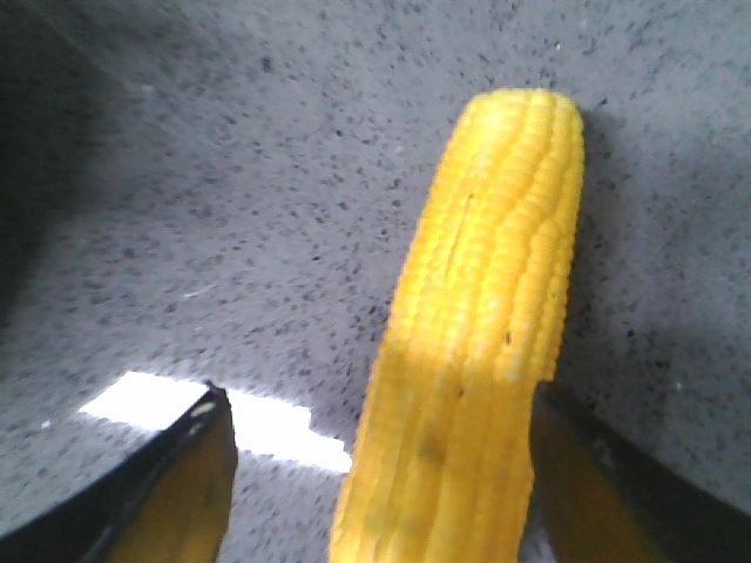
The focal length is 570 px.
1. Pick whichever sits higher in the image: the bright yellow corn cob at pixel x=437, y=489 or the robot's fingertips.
In the image, the robot's fingertips appear higher than the bright yellow corn cob at pixel x=437, y=489.
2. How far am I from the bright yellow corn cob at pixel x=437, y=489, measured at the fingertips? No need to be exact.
The bright yellow corn cob at pixel x=437, y=489 is 4 cm away.
